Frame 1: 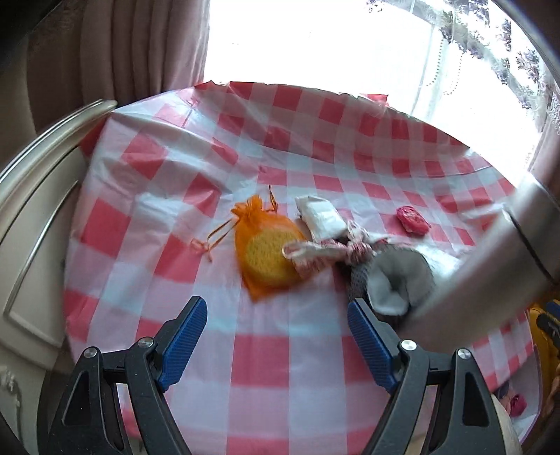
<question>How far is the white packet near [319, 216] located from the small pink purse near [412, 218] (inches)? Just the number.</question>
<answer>7.5</answer>
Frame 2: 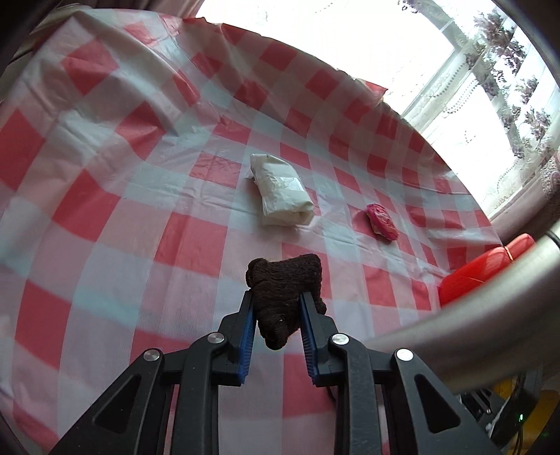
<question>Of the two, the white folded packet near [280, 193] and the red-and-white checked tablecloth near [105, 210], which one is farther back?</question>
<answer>white folded packet</answer>
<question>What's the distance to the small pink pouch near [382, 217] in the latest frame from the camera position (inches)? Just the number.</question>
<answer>12.0</answer>
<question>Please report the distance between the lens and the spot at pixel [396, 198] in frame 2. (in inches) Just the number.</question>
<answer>17.8</answer>
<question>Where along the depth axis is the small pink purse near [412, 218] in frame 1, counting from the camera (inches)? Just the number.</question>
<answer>13.1</answer>
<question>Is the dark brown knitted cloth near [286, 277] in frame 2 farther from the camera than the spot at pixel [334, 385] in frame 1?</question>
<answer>no</answer>
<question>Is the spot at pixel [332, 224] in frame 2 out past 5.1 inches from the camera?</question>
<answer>yes</answer>
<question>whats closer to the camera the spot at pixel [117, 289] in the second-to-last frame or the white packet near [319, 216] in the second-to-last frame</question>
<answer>spot at pixel [117, 289] in the second-to-last frame</answer>
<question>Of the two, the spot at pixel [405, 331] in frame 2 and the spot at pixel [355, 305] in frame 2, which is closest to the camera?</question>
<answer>spot at pixel [405, 331] in frame 2</answer>
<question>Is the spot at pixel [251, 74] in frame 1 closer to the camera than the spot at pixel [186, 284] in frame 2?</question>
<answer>no</answer>
